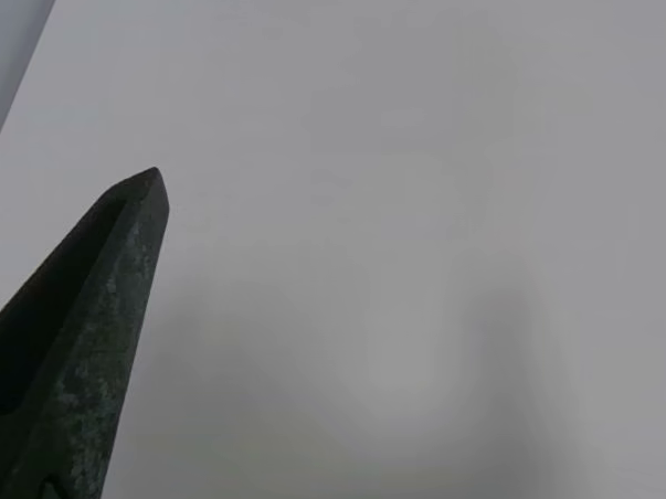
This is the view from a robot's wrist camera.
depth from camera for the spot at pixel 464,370 From the lens, the spot at pixel 464,370 is about 21.6 centimetres away.
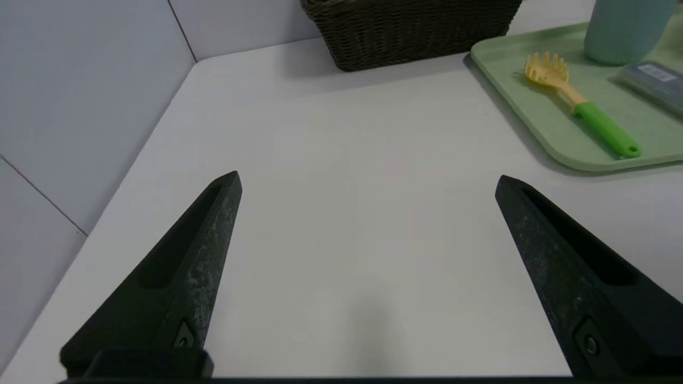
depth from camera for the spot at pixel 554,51 From the lens, the spot at pixel 554,51 is about 42.1 centimetres away.
